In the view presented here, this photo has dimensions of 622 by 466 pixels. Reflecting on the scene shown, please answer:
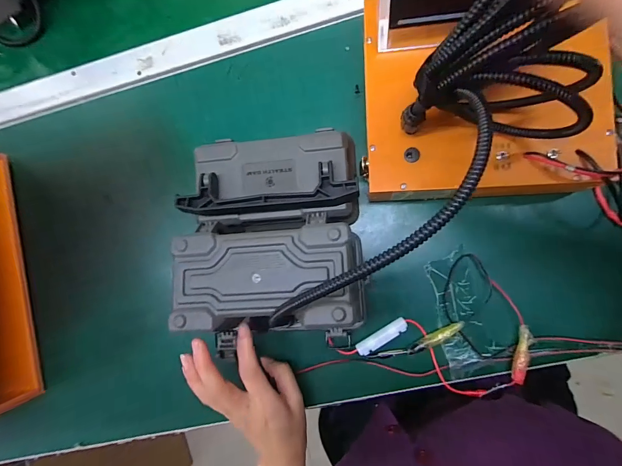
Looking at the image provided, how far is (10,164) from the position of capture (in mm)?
418

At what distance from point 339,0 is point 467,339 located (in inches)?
15.18

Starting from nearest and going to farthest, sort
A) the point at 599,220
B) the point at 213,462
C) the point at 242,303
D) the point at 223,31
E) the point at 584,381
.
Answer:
the point at 242,303 < the point at 599,220 < the point at 223,31 < the point at 584,381 < the point at 213,462

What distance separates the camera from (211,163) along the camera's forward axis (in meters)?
0.35

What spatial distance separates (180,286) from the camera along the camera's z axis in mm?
291

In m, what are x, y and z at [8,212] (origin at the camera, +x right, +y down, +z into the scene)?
(-0.359, -0.024, 0.406)

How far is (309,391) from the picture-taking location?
35.2cm

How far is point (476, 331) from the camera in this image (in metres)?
0.34

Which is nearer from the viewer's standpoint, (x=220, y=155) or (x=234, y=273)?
(x=234, y=273)

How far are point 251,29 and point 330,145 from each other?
17.6 centimetres

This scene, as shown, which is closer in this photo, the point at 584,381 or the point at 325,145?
the point at 325,145

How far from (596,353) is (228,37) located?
51.0 cm

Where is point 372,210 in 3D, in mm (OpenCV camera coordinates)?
(66, -24, 355)

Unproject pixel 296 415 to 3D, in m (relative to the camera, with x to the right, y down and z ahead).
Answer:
(-0.014, 0.173, 0.316)

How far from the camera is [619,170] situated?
0.26 meters

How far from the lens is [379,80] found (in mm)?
302

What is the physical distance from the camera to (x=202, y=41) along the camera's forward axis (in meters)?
0.40

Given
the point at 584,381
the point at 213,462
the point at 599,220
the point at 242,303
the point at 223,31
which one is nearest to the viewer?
the point at 242,303

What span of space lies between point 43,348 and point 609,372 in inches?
49.85

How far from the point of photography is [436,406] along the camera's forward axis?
382mm

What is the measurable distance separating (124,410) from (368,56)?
50.6 centimetres

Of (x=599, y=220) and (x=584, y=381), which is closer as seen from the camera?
(x=599, y=220)

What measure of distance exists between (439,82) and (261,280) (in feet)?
0.64
